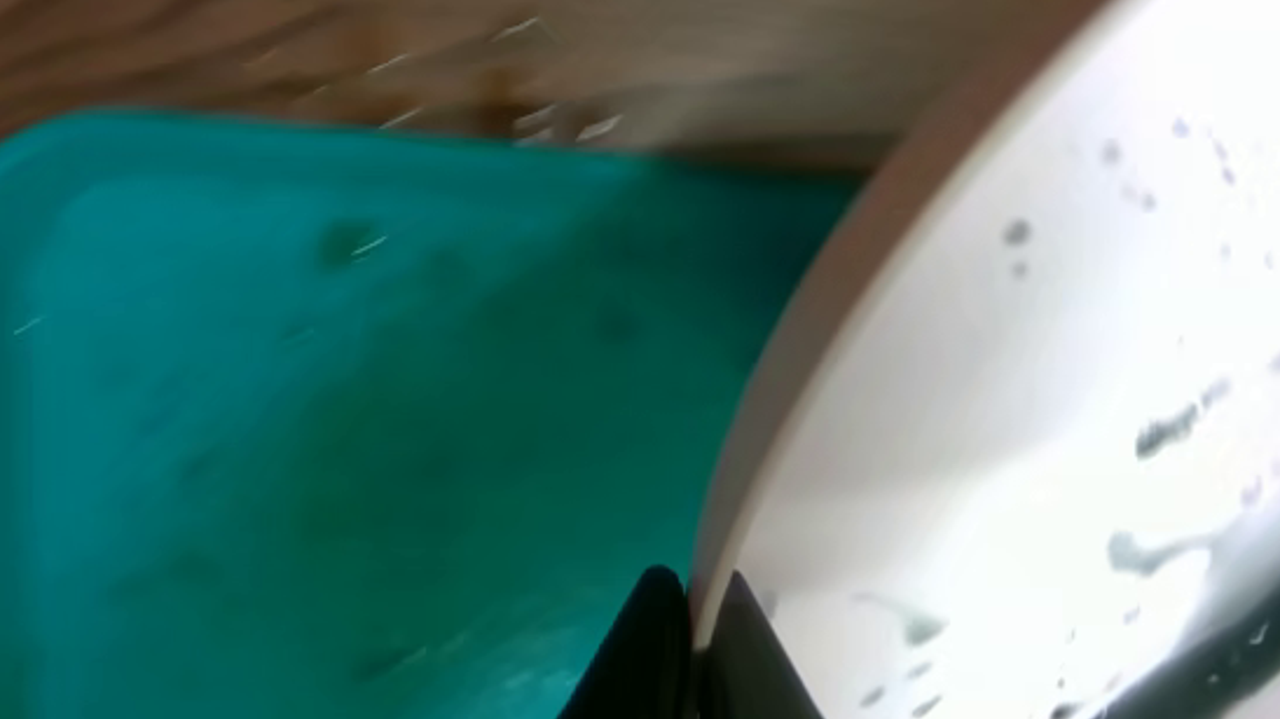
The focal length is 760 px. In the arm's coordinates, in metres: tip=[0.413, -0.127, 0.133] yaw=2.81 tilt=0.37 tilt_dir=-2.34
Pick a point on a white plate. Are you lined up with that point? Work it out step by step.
White plate: at (1065, 385)
Where the gripper would land: (615, 392)
Offset right in the image ≈ 0.050 m
Offset up in the image ≈ 0.028 m
Image right, in the arm's axes = (cos(yaw), sin(yaw)) = (cos(2.81), sin(2.81)) = (-0.946, 0.326)
Image up, in the arm's axes = (-sin(yaw), cos(yaw)) = (-0.326, -0.946)
Move = offset right * image right + offset up * image up = 0.050 * (-0.946, 0.326) + 0.028 * (-0.326, -0.946) = (-0.056, -0.010) m
Goal = tip + move = (0.413, -0.127) + (-0.056, -0.010) = (0.357, -0.137) m
Distance to move = sqrt((-0.056)^2 + (-0.010)^2) = 0.057 m
Lined up (within 0.02 m)? 0.057 >= 0.02, so no
